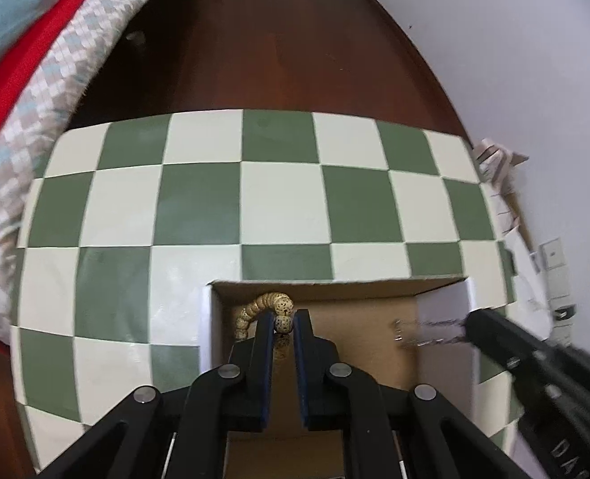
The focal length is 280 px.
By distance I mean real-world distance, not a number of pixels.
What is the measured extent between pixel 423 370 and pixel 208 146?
0.949ft

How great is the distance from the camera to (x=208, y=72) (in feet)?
2.811

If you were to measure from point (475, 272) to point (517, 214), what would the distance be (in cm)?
66.8

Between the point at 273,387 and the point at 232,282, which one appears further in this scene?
the point at 273,387

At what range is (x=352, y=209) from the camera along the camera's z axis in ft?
0.824

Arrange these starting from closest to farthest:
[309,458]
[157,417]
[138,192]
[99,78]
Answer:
[157,417], [309,458], [138,192], [99,78]

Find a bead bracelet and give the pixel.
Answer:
(266, 304)

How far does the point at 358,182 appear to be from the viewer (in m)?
0.262

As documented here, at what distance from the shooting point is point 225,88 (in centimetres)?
83.9

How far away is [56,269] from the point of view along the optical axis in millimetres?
179

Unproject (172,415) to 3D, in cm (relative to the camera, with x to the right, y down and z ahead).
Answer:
(-3.5, 5.1, 6.2)

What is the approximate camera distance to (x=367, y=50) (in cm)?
110.3

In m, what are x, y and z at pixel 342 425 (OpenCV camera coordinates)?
(0.015, 0.054, 0.066)

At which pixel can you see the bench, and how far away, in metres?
(208,210), 0.225 metres

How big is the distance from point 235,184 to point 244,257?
6.8 cm

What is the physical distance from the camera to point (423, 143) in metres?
0.304

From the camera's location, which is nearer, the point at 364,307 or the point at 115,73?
the point at 364,307

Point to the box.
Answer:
[326,332]

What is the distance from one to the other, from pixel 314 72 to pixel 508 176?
2.647ft

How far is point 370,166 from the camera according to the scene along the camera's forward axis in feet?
0.894
